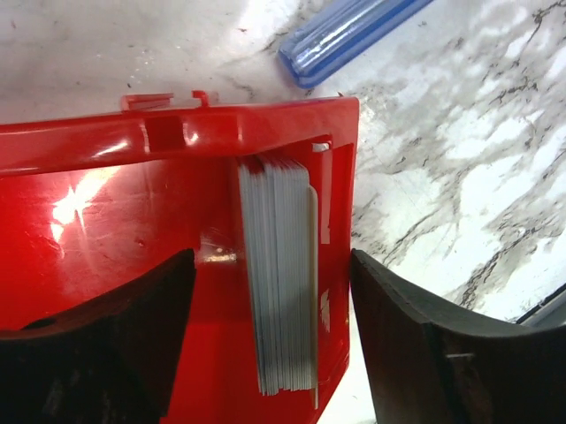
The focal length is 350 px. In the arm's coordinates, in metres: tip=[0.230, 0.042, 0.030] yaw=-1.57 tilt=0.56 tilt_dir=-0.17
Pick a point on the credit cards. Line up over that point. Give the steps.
Credit cards: pixel (283, 283)
Going straight down, the gripper lands at: (272, 259)
Offset right in the picture ≈ 0.001 m
Offset up in the picture ≈ 0.009 m (as if seen from straight overhead; perspective puts the point's pixel below the landing spot)
Picture right, in the arm's axes = (cos(yaw), sin(yaw)) = (cos(-1.57), sin(-1.57)) = (0.001, -1.000)
Picture up, in the arm's axes = (-sin(yaw), cos(yaw)) = (1.000, 0.001)
Move = offset right * picture right + offset up * picture up = 0.001 * (0.001, -1.000) + 0.009 * (1.000, 0.001) = (0.009, -0.001) m
Goal = tip + move = (0.230, 0.042) + (0.009, -0.001) = (0.239, 0.041) m
Distance to move = sqrt(0.009^2 + (-0.001)^2) = 0.009 m
Lined up before moving (within 0.02 m)? 0.009 < 0.02, so yes
